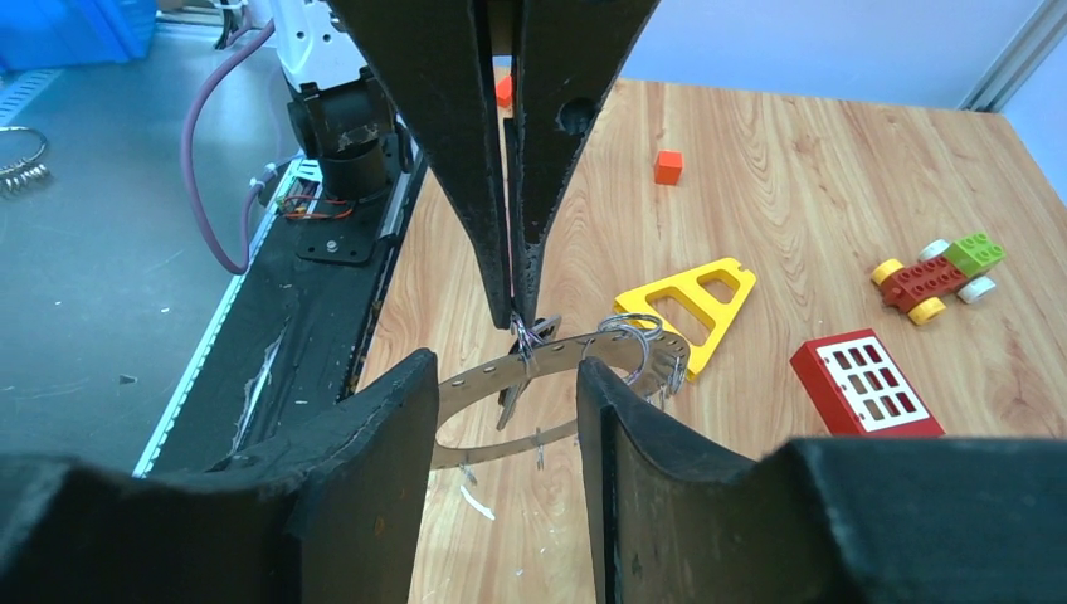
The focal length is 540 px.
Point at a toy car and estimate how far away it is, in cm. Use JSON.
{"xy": [954, 264], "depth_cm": 49.6}
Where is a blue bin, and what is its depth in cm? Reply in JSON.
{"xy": [57, 32], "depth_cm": 63.6}
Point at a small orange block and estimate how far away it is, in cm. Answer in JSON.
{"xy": [668, 160], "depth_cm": 57.6}
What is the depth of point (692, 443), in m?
0.08
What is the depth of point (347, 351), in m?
0.45
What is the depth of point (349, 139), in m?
0.46
